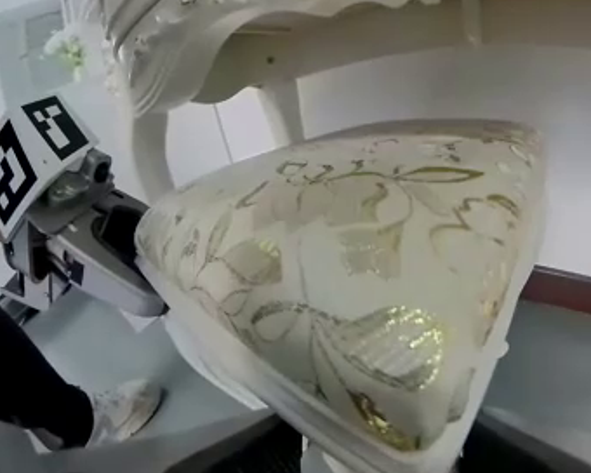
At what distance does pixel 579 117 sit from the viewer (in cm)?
29.1

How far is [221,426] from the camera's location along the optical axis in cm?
7.0

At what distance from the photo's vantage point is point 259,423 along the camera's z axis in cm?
7.0

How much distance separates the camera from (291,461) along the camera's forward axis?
2.80 inches

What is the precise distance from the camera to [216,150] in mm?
1006

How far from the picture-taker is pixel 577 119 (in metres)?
0.294

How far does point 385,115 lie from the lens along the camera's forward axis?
0.571m
